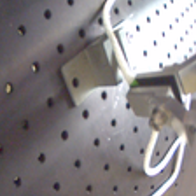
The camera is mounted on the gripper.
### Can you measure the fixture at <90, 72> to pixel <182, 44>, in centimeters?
18.6 cm

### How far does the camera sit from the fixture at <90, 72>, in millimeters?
166 mm

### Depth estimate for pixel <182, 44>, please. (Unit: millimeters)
273 mm

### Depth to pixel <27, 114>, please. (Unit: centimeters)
13.8 cm

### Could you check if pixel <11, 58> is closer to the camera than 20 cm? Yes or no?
Yes

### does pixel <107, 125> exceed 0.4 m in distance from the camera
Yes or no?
No

